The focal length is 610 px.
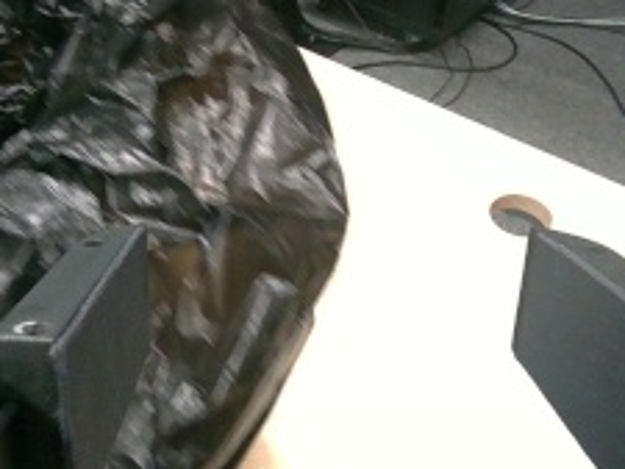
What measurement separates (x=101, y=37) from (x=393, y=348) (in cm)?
27.8

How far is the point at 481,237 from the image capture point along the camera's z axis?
48.6 centimetres

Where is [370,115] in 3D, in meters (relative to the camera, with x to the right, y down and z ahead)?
(0.056, -0.117, 0.594)

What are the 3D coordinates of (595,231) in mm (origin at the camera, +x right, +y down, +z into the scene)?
(222, -3, 490)

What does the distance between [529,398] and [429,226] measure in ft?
0.509

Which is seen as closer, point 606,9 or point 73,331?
point 73,331

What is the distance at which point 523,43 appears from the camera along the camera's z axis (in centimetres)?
193.1

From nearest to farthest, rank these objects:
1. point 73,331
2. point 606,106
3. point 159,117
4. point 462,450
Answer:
point 73,331 < point 159,117 < point 462,450 < point 606,106

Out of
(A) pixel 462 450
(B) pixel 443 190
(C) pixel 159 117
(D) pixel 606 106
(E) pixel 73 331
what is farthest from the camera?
(D) pixel 606 106

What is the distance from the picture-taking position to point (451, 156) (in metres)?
0.551

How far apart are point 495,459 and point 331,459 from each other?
0.097 metres

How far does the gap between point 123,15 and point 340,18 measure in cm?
177.9

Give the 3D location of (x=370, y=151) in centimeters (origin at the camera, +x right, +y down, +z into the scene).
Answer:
(5.2, -7.6, 55.5)

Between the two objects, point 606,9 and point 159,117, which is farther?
point 606,9

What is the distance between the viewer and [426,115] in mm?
593

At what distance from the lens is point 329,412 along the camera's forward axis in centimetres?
38.6

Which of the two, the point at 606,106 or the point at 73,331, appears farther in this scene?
the point at 606,106

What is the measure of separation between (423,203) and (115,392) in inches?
17.61

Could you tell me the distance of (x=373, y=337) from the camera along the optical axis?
42.3cm

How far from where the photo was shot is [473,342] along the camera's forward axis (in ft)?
1.382

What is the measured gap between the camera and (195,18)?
235 millimetres

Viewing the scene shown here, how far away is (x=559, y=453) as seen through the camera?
37.1 centimetres
